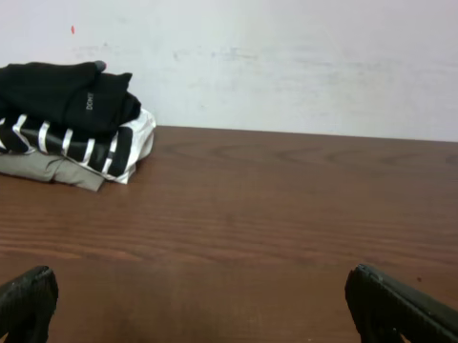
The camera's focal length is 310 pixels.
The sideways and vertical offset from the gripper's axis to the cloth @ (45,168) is 205 millimeters to the left and 99 millimeters down.
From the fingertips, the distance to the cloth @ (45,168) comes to 367 millimeters.
